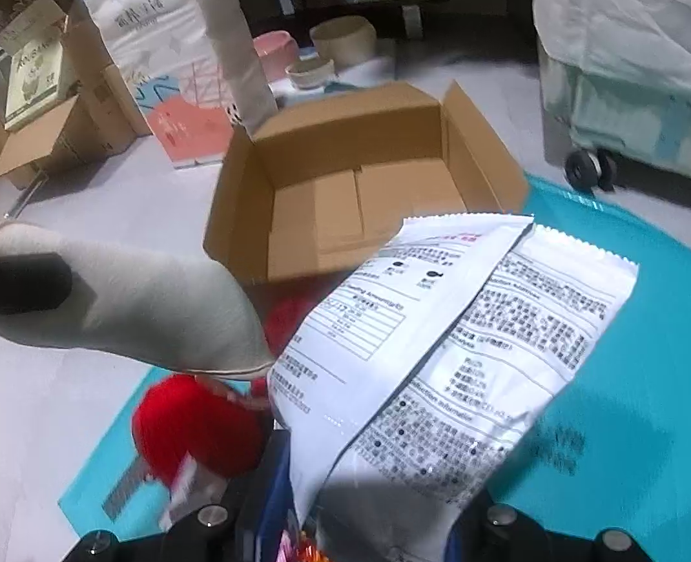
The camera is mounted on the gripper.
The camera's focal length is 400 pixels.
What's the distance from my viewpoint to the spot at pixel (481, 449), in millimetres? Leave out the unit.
79
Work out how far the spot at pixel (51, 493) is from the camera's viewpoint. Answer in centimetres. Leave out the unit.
31.8
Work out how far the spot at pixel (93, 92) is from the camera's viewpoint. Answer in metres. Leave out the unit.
0.680
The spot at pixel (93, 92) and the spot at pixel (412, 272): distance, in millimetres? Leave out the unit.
912
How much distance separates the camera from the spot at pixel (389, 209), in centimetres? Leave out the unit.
45.3
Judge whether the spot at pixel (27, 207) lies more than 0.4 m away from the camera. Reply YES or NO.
YES.
